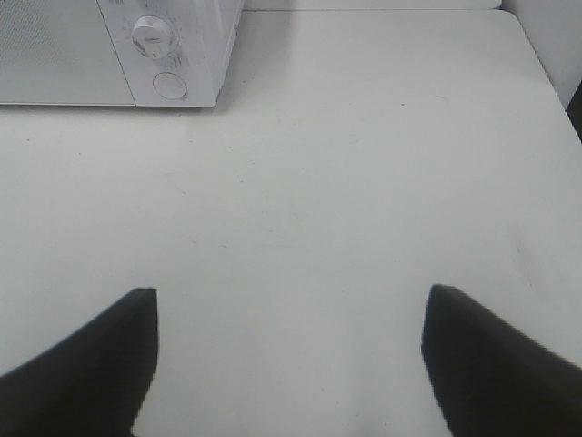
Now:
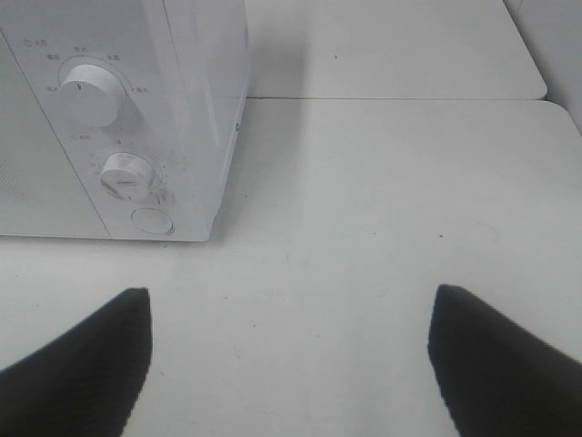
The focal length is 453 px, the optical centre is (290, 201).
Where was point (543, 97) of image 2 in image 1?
[498, 7]
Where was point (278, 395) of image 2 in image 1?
[272, 204]
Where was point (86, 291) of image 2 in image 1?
[118, 145]
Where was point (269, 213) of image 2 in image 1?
[264, 92]
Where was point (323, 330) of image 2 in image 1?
[307, 166]
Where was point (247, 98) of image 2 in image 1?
[243, 10]
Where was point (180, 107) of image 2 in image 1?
out of view
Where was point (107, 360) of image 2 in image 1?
on the gripper
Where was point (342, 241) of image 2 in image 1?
[323, 110]
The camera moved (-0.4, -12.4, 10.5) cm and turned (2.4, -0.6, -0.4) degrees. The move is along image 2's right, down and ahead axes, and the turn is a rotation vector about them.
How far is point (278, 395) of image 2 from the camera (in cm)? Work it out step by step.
Same point in image 1: (272, 204)
Lens distortion: small
Without the rotation = (272, 204) rotated by (-2.4, 0.6, 0.4) degrees = (277, 223)
Disparity in y = 223 − 395 = -172 px
Pixels from centre = 223 − 201 = 22 px
Depth = (focal length × move down − pixels from centre × move ahead) / disparity = (453 × (-12.4) − 22 × 10.5) / (-172) = (-5617.2 − 231) / (-172) = -5848.2 / (-172) = 34.0 cm
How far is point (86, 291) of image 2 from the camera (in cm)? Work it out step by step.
Same point in image 1: (118, 145)
Lens distortion: small
Without the rotation = (118, 145) rotated by (-2.4, 0.6, 0.4) degrees = (124, 163)
Disparity in y = 163 − 291 = -128 px
Pixels from centre = 163 − 201 = -38 px
Depth = (focal length × move down − pixels from centre × move ahead) / disparity = (453 × (-12.4) − (-38) × 10.5) / (-128) = (-5617.2 − (-399)) / (-128) = -5218.2 / (-128) = 40.8 cm
